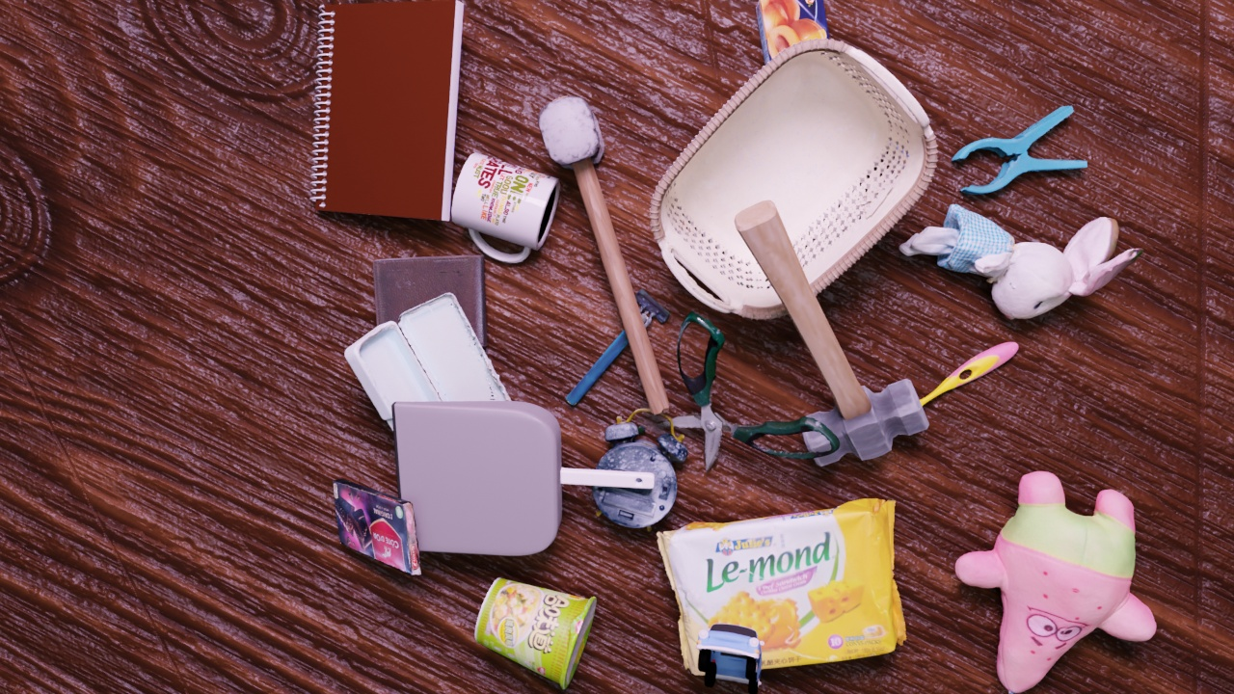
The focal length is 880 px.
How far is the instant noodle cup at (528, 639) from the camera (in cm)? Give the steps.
Edge pixels: (478, 612), (584, 645)
Physical span ~ 11.9 cm
Span in pixels = sqrt((584 - 478)**2 + (645 - 612)**2) = 111 px
Depth = focal length * physical span / span in pixels = 880 * 11.9 / 111 = 94.3 cm
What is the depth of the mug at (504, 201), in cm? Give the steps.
Edge pixels: (453, 192), (552, 225)
Physical span ~ 10.7 cm
Span in pixels = sqrt((552 - 453)**2 + (225 - 192)**2) = 104 px
Depth = focal length * physical span / span in pixels = 880 * 10.7 / 104 = 90.5 cm
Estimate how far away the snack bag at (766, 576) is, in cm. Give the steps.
Edge pixels: (671, 589), (894, 557)
Physical span ~ 23.5 cm
Span in pixels = sqrt((894 - 671)**2 + (589 - 557)**2) = 225 px
Depth = focal length * physical span / span in pixels = 880 * 23.5 / 225 = 91.9 cm
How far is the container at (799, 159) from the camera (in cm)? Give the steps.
Edge pixels: (684, 288), (895, 77)
Physical span ~ 27.5 cm
Span in pixels = sqrt((895 - 684)**2 + (288 - 77)**2) = 298 px
Depth = focal length * physical span / span in pixels = 880 * 27.5 / 298 = 81.2 cm
